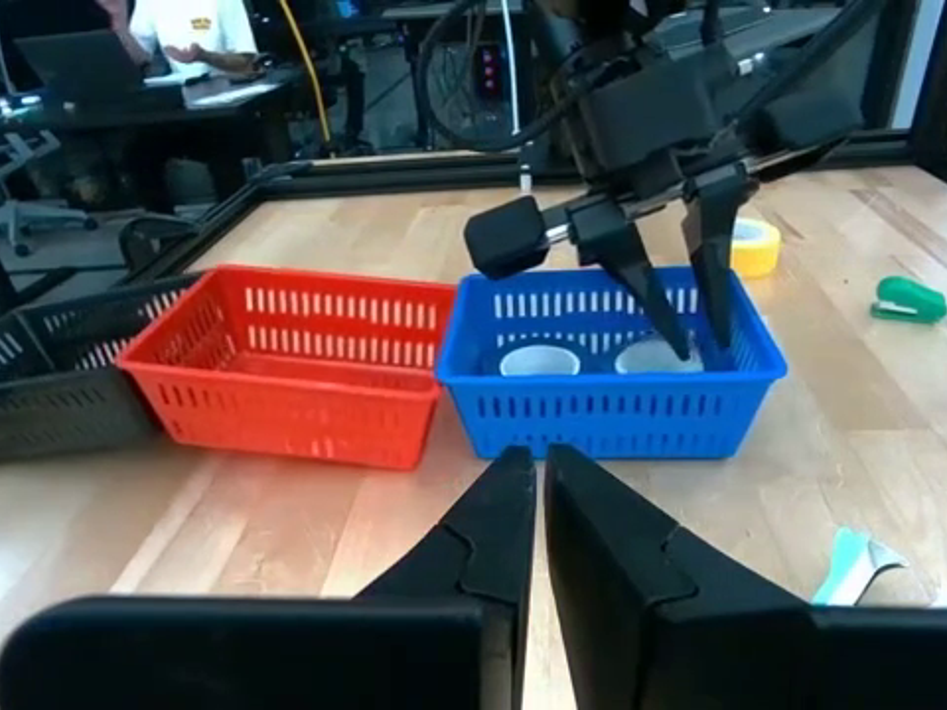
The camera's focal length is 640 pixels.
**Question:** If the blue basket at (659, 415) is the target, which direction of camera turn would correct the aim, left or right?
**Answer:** right

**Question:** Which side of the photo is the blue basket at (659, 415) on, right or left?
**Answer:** right

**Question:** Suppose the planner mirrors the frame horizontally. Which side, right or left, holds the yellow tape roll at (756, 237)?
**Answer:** left

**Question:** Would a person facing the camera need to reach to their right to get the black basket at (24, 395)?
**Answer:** yes

